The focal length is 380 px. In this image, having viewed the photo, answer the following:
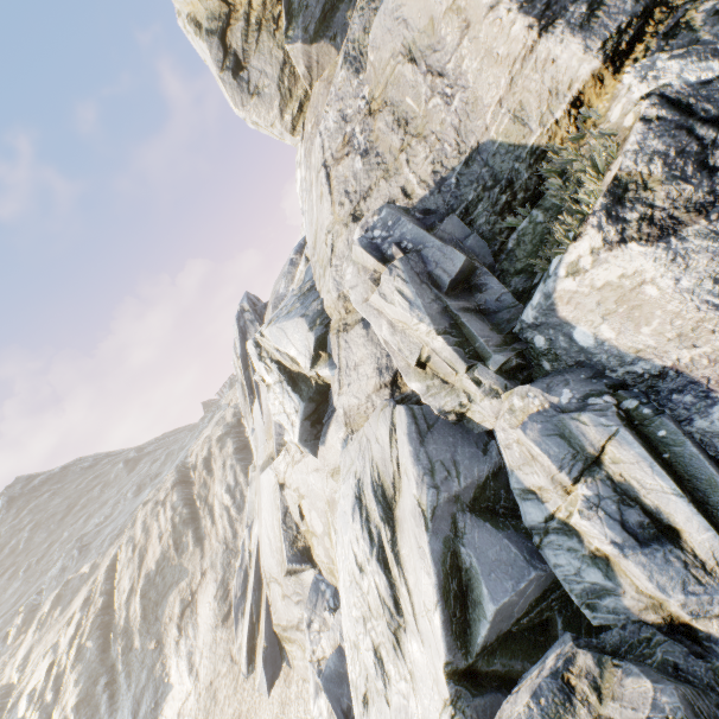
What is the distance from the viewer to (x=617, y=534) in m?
4.15

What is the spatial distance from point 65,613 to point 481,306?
160 ft

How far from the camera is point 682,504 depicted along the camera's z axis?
12.8 ft

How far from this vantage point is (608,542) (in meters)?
4.20

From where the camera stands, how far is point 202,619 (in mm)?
21427

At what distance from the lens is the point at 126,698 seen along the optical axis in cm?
2152

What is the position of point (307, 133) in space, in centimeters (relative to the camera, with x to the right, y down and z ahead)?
(-188, -826, 1379)

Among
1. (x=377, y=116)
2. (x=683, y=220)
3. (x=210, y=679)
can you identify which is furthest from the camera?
(x=210, y=679)

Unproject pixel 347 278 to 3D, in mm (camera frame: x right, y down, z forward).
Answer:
(-243, -1599, 7442)

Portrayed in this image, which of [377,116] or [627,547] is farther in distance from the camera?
[377,116]

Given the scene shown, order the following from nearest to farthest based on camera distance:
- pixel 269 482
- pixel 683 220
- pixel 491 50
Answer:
pixel 683 220 < pixel 491 50 < pixel 269 482

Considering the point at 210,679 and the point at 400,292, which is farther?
the point at 210,679

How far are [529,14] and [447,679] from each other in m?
9.13

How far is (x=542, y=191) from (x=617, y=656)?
6.13 m

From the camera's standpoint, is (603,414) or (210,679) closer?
(603,414)

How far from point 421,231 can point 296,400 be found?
7.23 meters

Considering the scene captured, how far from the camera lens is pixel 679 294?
4063mm

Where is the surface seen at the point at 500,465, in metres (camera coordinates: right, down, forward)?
(2.32, 1.75, 6.29)

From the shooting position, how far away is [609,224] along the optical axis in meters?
4.51

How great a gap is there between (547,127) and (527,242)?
5.25 ft

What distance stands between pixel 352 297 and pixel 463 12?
16.3 feet

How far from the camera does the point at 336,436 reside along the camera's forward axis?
11163mm

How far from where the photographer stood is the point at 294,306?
1265cm
